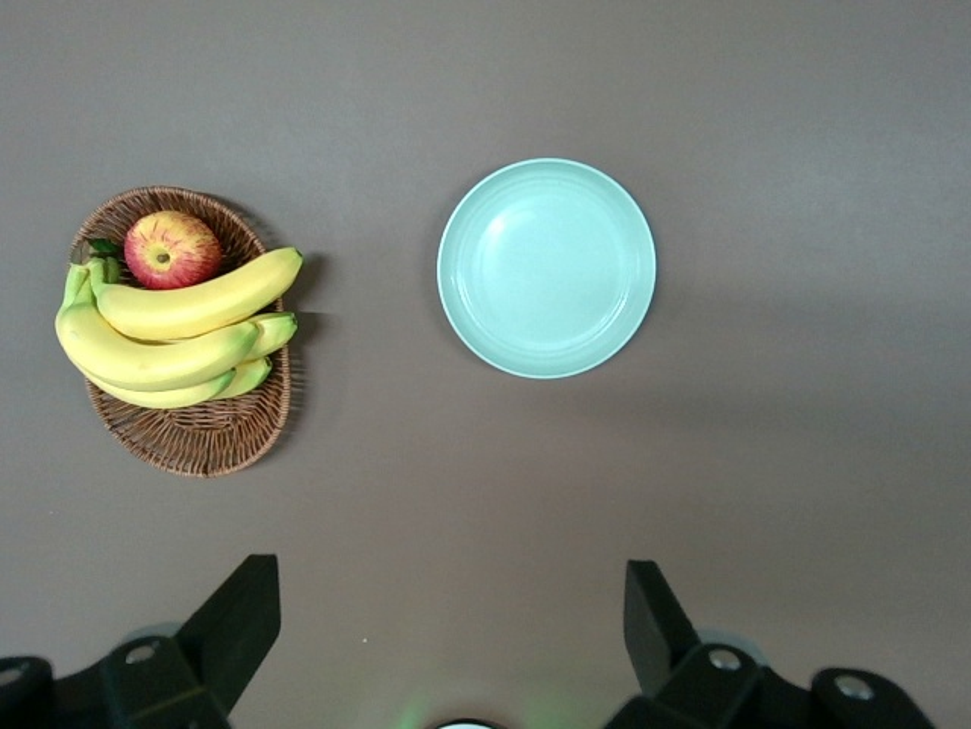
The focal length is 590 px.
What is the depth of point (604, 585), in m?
0.64
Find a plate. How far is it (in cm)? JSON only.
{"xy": [548, 266], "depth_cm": 55.5}
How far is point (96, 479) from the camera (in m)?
0.63
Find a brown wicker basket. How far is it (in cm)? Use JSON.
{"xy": [207, 439], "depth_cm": 60.1}
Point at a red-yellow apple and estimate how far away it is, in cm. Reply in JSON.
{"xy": [173, 251], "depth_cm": 49.9}
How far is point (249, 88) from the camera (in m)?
0.53
